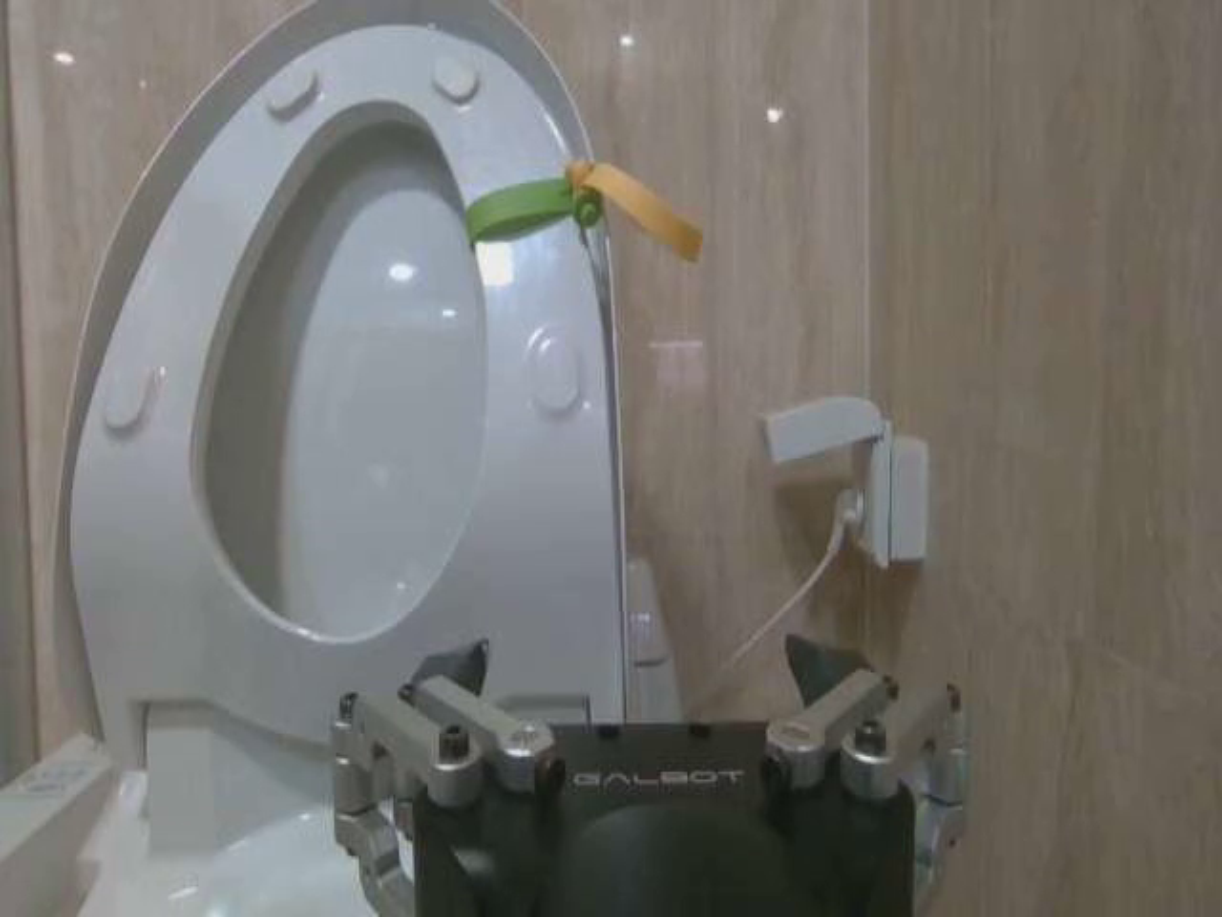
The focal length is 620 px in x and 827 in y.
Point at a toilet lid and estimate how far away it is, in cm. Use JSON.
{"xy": [340, 472], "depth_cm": 49.4}
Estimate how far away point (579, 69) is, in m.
0.769
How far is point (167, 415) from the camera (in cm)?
42.8
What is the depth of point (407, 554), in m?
0.487
